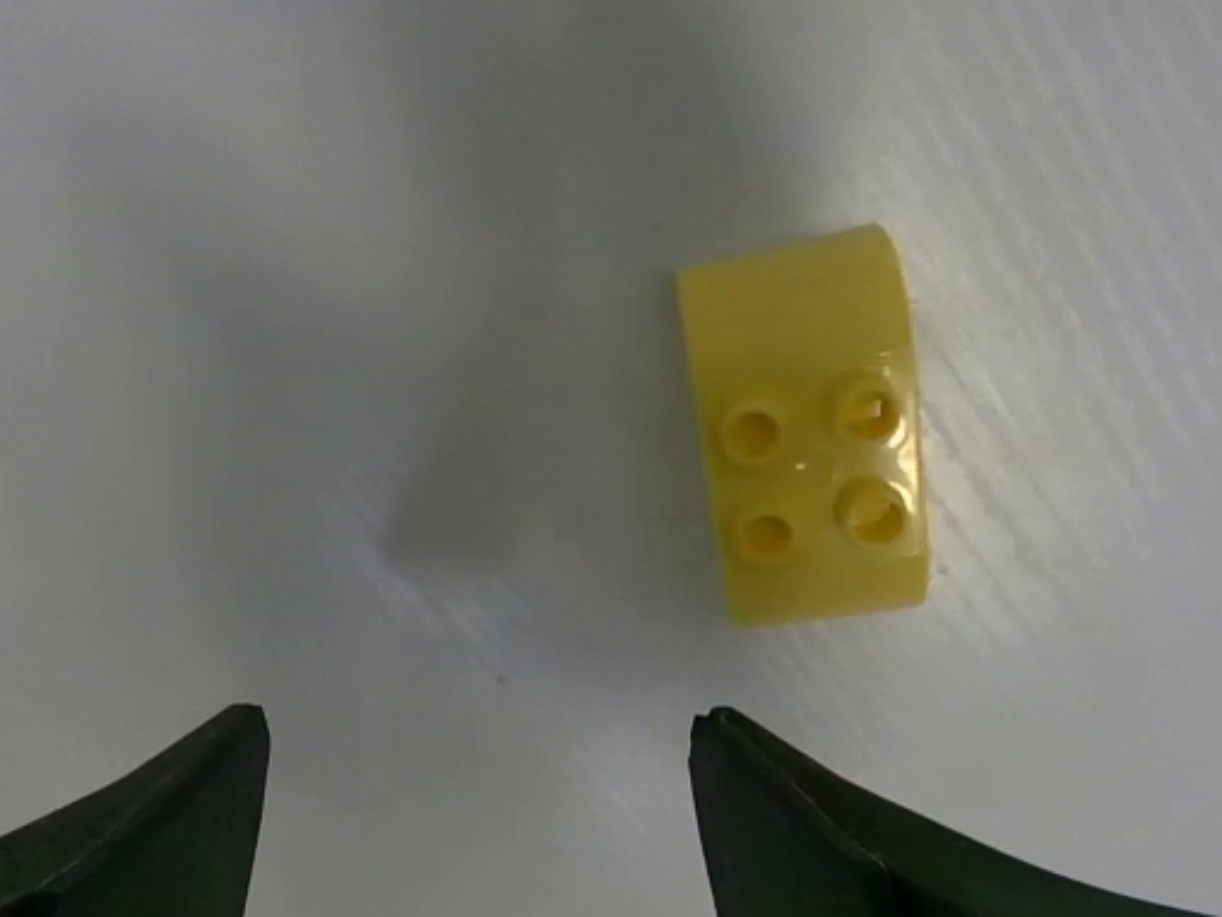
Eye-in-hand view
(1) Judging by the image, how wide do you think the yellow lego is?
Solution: Around 3.0 centimeters
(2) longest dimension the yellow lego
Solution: Around 5.7 centimeters
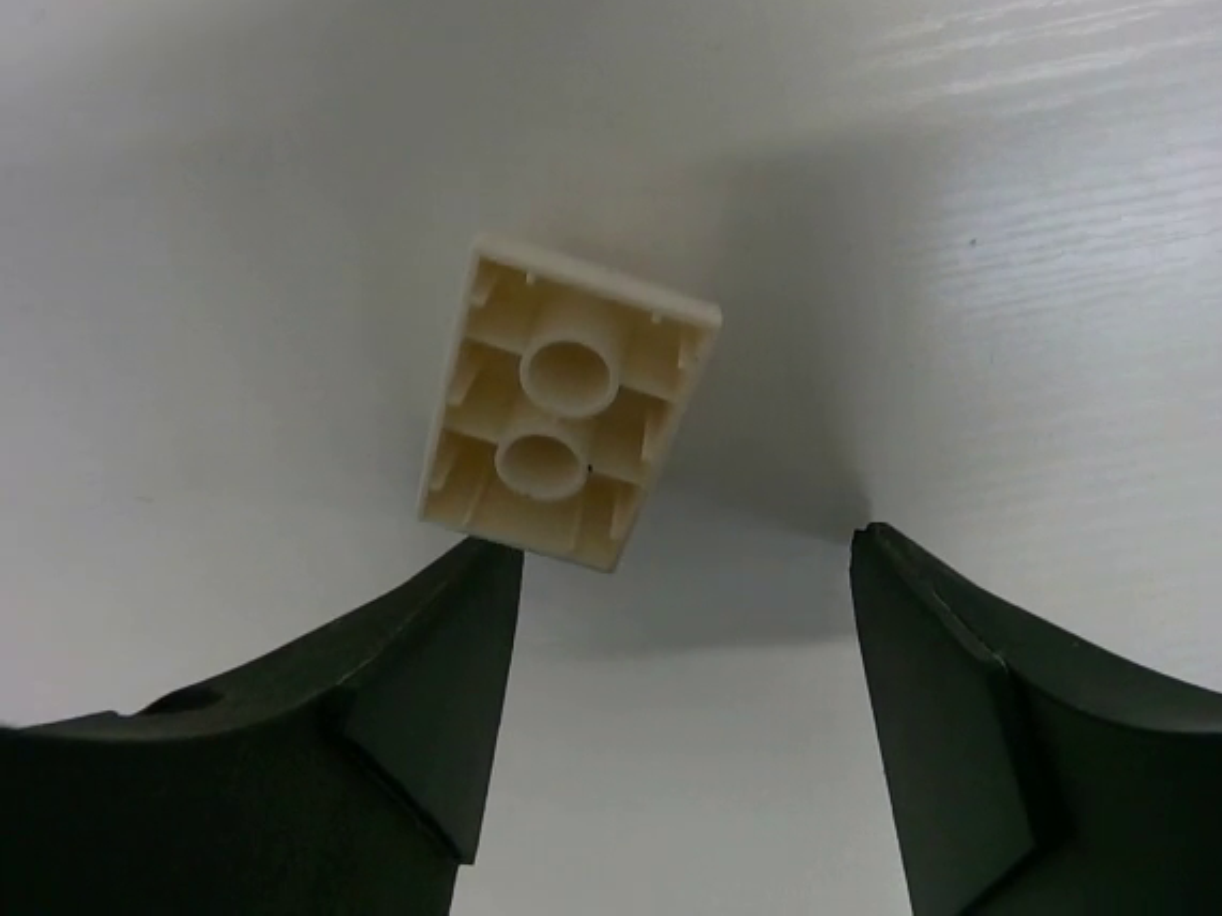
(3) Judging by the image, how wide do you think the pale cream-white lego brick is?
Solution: Around 3.1 centimeters
